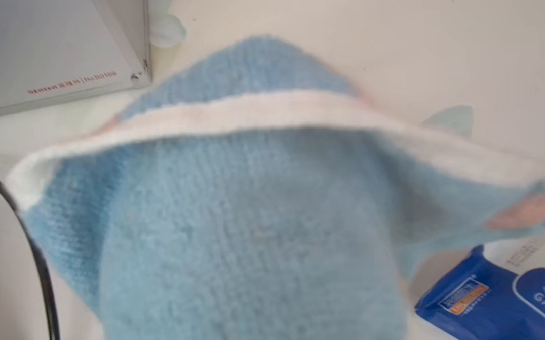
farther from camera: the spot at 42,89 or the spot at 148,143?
the spot at 42,89
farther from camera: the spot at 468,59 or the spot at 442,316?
the spot at 468,59
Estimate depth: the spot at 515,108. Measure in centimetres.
approx. 27.5 centimetres
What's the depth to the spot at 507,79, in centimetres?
approx. 28.3 centimetres
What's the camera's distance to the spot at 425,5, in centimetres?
approx. 30.9 centimetres
